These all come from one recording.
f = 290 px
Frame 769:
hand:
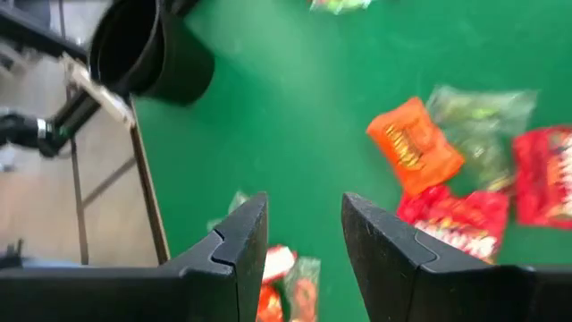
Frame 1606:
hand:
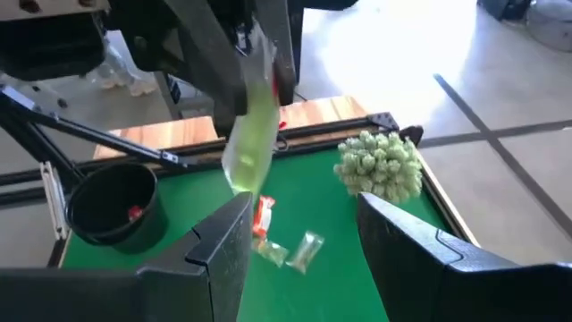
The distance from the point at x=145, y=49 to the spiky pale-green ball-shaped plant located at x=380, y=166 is 0.432 m.
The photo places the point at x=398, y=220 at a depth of 0.081 m.
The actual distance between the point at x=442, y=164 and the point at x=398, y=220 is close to 1.886 m.
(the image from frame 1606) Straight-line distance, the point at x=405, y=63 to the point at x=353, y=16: 0.963 m.
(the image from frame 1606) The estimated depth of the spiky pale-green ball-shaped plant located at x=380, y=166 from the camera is 0.490 m.
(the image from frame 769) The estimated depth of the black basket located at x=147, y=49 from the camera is 0.337 m.
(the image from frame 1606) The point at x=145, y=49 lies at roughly 0.125 m from the camera.
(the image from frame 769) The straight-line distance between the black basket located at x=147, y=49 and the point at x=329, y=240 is 0.297 m.
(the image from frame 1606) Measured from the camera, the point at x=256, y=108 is 0.091 m away.
